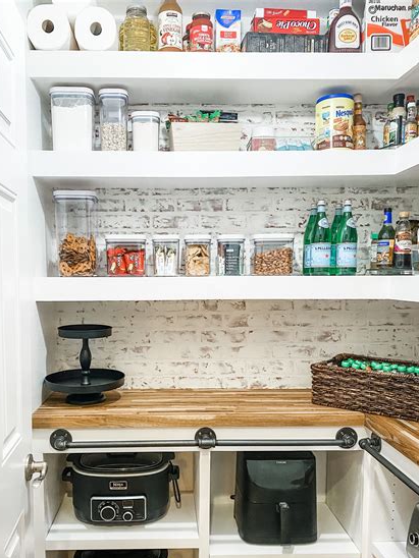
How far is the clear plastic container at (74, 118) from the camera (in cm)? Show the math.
Edge pixels: (71, 86), (71, 151)
True size ~ 24.7 cm
Size in pixels = 151 - 86 = 65 px
Focal length ~ 510 px
Distance = focal length * true size / size in pixels = 510 * 24.7 / 65 = 193.8 cm
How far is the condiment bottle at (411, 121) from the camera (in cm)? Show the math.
Edge pixels: (410, 94), (408, 142)
True size ~ 17.5 cm
Size in pixels = sqrt((410 - 408)**2 + (142 - 94)**2) = 48 px
Distance = focal length * true size / size in pixels = 510 * 17.5 / 48 = 185.9 cm
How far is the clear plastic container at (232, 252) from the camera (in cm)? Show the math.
Edge pixels: (231, 234), (231, 275)
True size ~ 16.3 cm
Size in pixels = 275 - 234 = 41 px
Distance = focal length * true size / size in pixels = 510 * 16.3 / 41 = 202.8 cm
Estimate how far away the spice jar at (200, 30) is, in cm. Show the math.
Edge pixels: (200, 13), (200, 51)
True size ~ 14.8 cm
Size in pixels = 51 - 13 = 38 px
Distance = focal length * true size / size in pixels = 510 * 14.8 / 38 = 198.6 cm
